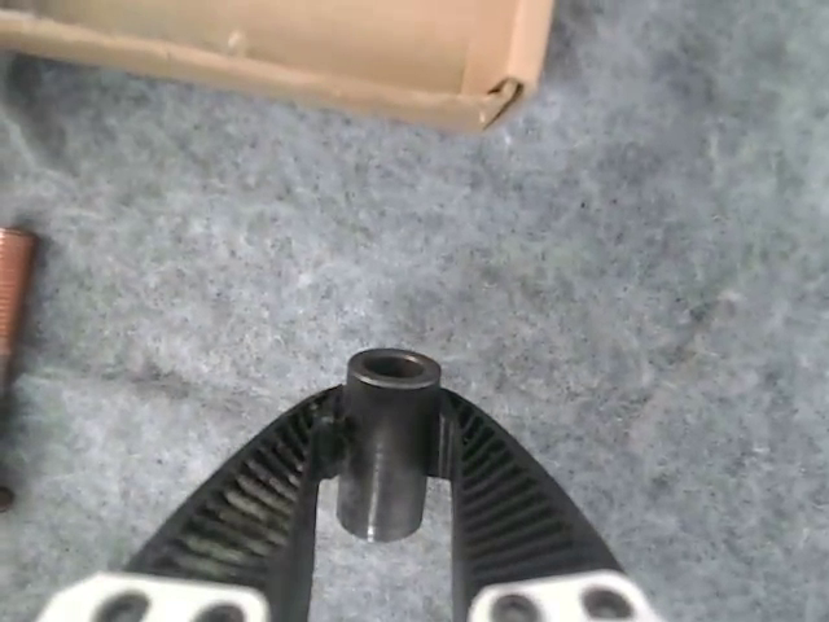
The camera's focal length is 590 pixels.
Prompt: In the real world, how long is the sleeve?
Response: 4 cm

Prompt: How wide do my fingers need to spread to hold the sleeve?
Response: 2 cm

Prompt: From the camera, how far is the sleeve?
Response: 11 cm

